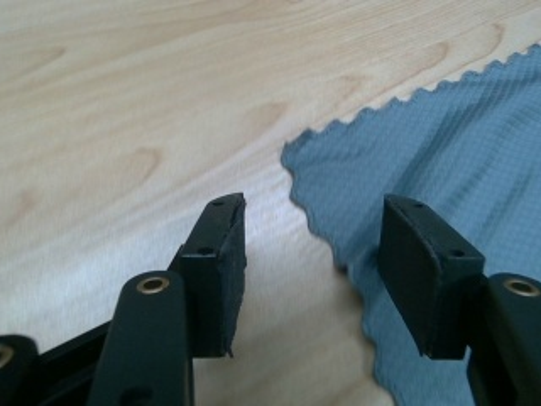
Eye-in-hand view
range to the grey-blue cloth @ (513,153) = 14 cm
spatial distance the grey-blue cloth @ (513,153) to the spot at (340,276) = 9 cm
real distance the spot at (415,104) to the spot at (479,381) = 11 cm
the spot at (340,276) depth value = 11 cm
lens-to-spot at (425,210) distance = 9 cm
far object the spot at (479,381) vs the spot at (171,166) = the spot at (171,166)
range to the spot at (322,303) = 11 cm
